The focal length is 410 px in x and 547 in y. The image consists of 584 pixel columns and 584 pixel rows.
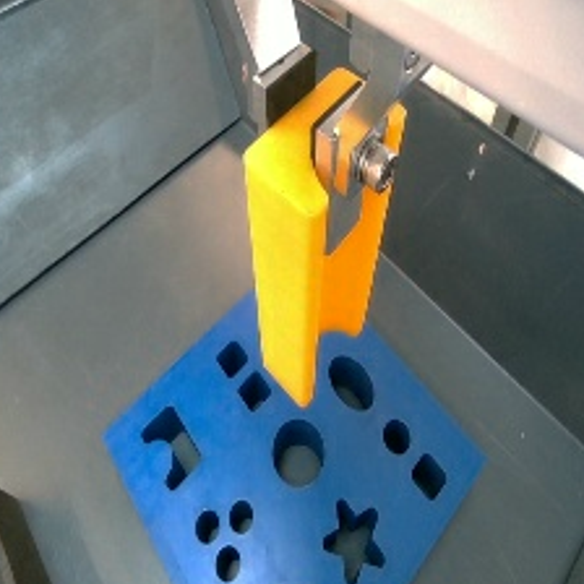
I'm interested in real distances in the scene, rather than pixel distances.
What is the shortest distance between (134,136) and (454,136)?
38.6cm

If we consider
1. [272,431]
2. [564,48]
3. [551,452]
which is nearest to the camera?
[564,48]

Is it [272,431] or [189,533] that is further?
[272,431]

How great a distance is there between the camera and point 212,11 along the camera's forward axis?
55.9 cm

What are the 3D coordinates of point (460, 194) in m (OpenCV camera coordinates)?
(0.161, -0.070, 0.390)

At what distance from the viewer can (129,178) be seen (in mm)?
520

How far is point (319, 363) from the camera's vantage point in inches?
14.48

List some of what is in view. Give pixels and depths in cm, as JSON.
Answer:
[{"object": "board", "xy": [222, 457], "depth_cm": 33.4}]

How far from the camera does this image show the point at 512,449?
1.249ft

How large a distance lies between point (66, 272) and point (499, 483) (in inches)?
19.43

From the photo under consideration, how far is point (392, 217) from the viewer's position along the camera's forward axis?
18.04 inches

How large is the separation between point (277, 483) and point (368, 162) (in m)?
0.258

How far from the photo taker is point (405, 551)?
30.1 cm

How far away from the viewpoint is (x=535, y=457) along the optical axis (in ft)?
1.237

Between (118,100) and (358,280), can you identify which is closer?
(358,280)

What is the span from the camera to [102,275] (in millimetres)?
477

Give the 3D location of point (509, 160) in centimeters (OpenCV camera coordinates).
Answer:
(18.7, -8.5, 34.9)

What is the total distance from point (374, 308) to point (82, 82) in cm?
40.8
